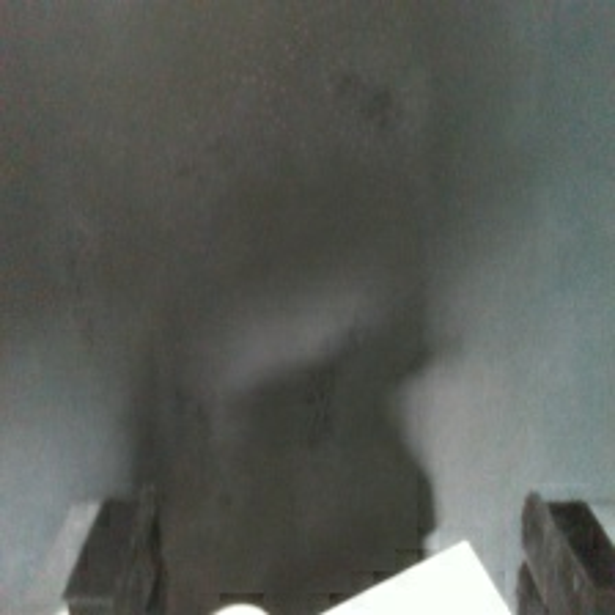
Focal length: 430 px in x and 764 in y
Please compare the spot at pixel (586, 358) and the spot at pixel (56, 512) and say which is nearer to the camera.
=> spot at pixel (56, 512)
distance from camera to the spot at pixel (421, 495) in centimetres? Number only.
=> 10.9
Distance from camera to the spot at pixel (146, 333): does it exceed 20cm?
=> No.
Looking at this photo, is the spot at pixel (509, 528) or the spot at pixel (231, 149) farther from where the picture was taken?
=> spot at pixel (509, 528)
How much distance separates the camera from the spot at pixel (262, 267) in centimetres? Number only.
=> 9.4
